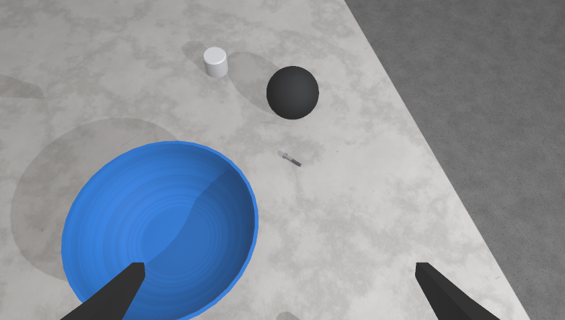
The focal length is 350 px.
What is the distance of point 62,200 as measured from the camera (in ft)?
1.133

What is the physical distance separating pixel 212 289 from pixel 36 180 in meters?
0.217

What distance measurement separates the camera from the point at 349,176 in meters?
0.370

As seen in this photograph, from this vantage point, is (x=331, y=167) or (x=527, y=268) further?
(x=527, y=268)

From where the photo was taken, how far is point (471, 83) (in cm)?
139.5

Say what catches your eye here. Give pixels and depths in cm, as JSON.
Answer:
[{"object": "bowl", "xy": [162, 229], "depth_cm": 33.2}, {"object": "ball", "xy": [292, 93], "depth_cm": 35.4}, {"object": "bolt", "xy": [291, 159], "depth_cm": 37.1}, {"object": "cylinder", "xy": [215, 62], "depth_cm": 40.2}]

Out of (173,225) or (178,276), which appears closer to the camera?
(178,276)

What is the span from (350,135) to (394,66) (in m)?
1.147

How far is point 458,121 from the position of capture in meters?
1.306

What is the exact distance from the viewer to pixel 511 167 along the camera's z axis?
4.016 feet

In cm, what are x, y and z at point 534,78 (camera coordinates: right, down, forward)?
(100.7, -32.7, 142.0)

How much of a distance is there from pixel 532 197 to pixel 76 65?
1329mm

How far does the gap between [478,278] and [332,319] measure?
142 millimetres

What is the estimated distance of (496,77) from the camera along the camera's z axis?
1415 mm

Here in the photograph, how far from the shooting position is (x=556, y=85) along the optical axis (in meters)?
1.406

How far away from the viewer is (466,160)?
1.229m

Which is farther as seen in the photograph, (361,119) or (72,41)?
(72,41)

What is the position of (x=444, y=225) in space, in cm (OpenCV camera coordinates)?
(15.9, 6.4, 34.9)
